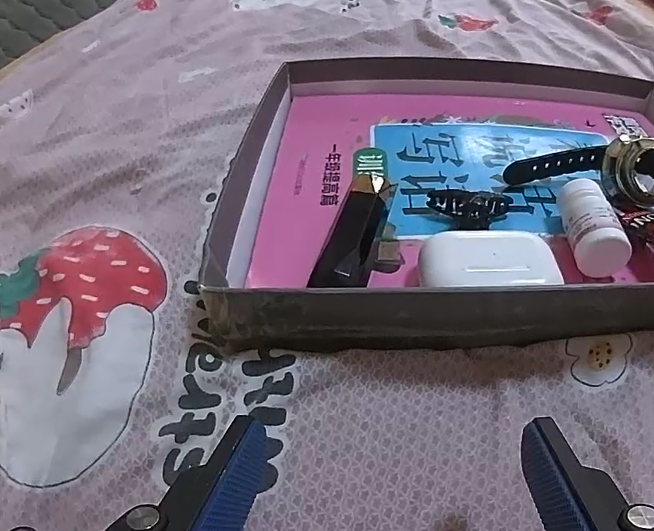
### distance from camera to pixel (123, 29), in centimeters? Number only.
52.2

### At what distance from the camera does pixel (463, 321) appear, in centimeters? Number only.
16.6

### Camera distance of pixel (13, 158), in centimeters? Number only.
30.2

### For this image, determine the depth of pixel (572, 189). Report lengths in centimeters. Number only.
20.2

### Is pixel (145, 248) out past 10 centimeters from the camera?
Yes.

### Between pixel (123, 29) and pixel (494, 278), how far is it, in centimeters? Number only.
58.7

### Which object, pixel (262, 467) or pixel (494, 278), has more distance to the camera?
pixel (494, 278)

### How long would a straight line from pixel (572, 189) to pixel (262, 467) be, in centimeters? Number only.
18.6

